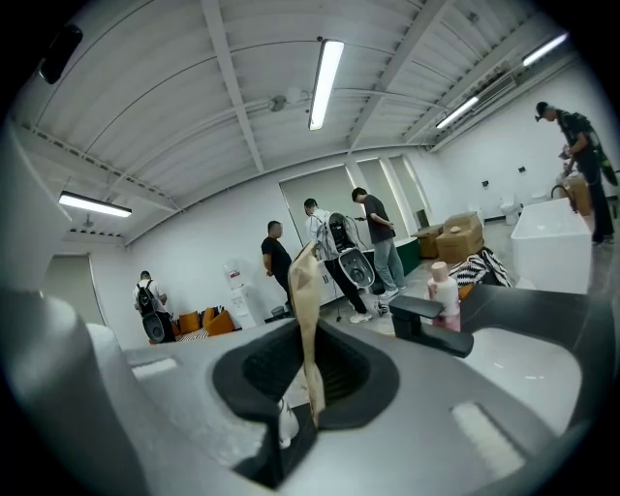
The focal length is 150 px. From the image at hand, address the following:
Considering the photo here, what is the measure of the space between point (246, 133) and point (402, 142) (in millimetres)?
3751

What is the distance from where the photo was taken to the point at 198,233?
2475 mm

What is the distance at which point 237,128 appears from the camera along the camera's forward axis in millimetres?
1519

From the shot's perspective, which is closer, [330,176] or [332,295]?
[332,295]

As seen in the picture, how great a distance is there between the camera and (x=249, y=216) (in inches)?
103.54

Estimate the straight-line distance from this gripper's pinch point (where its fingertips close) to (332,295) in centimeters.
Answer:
231.4

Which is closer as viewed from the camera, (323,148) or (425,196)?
(323,148)

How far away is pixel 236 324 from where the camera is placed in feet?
8.140

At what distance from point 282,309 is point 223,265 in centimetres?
128.3

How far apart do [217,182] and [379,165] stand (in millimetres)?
3714

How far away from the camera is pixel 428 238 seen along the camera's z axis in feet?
7.672

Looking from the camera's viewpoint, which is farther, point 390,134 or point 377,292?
point 390,134

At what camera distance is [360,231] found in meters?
3.031

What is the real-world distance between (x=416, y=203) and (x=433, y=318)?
4296 millimetres

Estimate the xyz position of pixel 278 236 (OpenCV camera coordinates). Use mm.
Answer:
(-499, -175, 2220)

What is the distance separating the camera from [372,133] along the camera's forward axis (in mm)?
2599

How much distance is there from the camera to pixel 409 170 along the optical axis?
3.327m

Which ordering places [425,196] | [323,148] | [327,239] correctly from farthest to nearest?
[425,196] > [323,148] > [327,239]

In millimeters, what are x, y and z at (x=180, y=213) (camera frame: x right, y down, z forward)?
(-2741, -729, 2432)

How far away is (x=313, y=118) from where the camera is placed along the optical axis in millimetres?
1483

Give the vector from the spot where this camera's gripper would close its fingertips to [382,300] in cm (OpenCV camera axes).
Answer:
(103.6, 70.8, 181.2)

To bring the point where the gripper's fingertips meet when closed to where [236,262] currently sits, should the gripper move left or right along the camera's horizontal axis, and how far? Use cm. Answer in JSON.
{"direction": "left", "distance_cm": 131.2}

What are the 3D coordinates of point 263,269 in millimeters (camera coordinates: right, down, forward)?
(-882, 400, 2604)

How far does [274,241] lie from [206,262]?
1574 millimetres

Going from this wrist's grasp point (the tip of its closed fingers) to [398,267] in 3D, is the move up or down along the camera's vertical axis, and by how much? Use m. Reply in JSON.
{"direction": "down", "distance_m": 0.239}

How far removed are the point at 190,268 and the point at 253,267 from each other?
135.5 cm

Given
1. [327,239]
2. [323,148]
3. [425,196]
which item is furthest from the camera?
[425,196]
